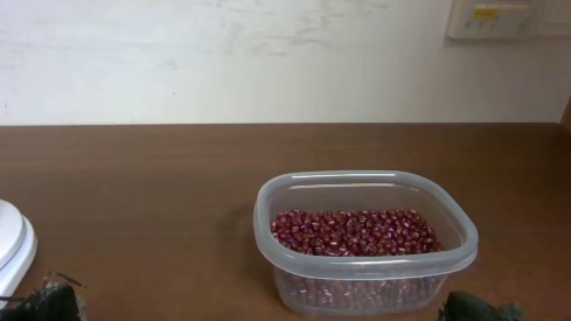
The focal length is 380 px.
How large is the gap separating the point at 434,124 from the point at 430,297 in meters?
0.43

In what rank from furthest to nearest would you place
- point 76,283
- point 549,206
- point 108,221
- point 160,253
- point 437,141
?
point 437,141 → point 549,206 → point 108,221 → point 160,253 → point 76,283

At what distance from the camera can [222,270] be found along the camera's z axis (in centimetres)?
33.3

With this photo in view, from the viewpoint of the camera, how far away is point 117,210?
15.79 inches

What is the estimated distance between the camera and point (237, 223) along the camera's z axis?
0.39 m

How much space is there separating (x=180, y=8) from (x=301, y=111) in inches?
9.51

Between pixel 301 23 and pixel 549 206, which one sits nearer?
pixel 549 206

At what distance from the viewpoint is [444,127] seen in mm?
647

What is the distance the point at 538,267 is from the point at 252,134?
1.284ft

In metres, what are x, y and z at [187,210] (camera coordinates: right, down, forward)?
(-0.107, 0.055, 0.408)

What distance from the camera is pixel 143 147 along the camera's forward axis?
0.53 m

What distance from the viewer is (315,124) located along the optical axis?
24.89 inches

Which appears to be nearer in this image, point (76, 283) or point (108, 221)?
point (76, 283)

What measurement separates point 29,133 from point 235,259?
0.43 m

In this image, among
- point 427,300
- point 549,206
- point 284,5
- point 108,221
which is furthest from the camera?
point 284,5

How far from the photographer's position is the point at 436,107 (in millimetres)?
654

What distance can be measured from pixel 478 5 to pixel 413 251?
1.429ft

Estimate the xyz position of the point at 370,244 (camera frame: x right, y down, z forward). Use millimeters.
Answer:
(69, 68, 311)

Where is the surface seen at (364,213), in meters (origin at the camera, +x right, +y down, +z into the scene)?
(0.071, 0.048, 0.346)

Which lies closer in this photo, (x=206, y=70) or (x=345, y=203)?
(x=345, y=203)

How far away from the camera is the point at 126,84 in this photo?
57.4cm

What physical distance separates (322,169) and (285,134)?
0.12 m

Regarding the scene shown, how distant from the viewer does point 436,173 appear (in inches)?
20.00
